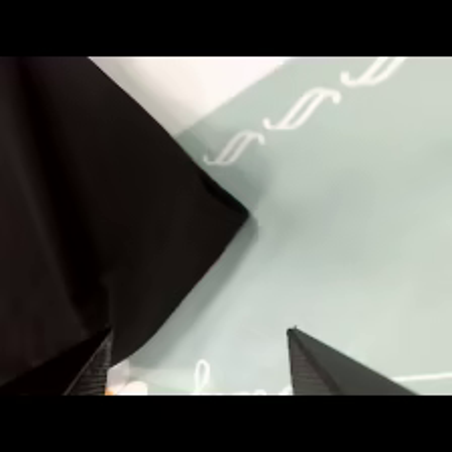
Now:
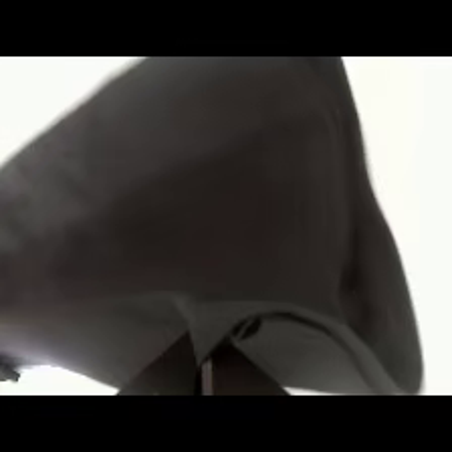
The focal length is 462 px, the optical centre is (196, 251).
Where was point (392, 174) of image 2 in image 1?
out of view
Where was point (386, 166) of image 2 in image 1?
out of view
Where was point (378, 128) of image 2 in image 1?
out of view
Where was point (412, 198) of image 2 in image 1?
out of view
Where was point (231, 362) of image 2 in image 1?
on the gripper
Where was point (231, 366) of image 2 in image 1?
on the gripper
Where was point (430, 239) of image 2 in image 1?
out of view
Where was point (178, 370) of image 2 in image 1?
on the gripper
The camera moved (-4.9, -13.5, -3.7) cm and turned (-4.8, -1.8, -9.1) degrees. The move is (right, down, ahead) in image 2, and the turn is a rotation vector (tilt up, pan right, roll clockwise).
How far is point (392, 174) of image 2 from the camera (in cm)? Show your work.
Same point in image 1: out of view, so can't triangulate
Estimated depth: about 18.3 cm
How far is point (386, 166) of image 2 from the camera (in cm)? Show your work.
Same point in image 1: out of view, so can't triangulate
Estimated depth: about 18.4 cm
